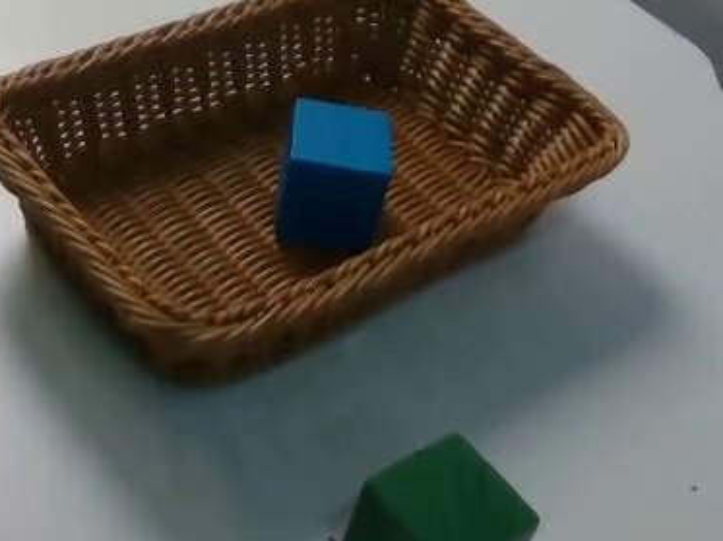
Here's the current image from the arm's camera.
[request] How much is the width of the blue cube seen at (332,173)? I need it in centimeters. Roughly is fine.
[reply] Roughly 5 cm
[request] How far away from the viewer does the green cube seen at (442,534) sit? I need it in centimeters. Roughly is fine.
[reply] Roughly 45 cm
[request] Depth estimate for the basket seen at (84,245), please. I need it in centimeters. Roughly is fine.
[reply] Roughly 50 cm
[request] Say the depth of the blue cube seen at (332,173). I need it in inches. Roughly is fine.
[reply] Roughly 22 in
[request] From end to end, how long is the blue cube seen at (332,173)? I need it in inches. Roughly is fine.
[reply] Roughly 3 in
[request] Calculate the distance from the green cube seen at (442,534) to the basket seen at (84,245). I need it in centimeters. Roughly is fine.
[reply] Roughly 19 cm
